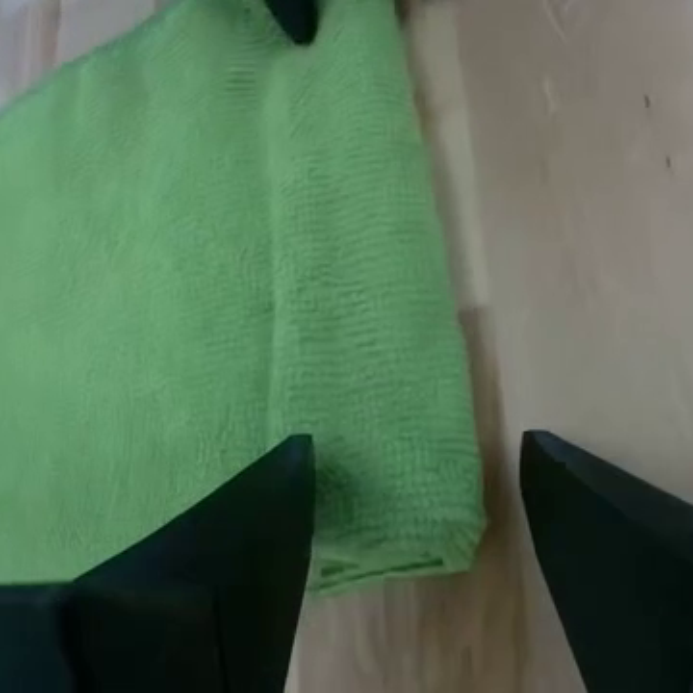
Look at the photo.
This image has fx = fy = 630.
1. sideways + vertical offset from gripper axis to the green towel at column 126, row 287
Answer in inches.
2.8 to the left and 0.6 up
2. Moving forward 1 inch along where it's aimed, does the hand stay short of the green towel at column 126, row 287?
Yep.
